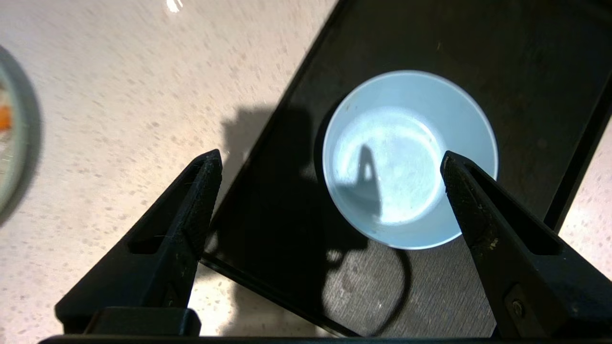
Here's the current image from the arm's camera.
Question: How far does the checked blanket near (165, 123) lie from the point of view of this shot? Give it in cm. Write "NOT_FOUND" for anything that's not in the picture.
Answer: NOT_FOUND

Question: how far between point (71, 214) and point (205, 72)
Give it in cm.
Answer: 15.9 cm

Question: is point (37, 19) closer than 40 cm to the camera
Answer: yes

Question: Is the dish near (409, 160) less than 10 cm out from the lens? Write "NOT_FOUND" for anything that's not in the picture.
Answer: no

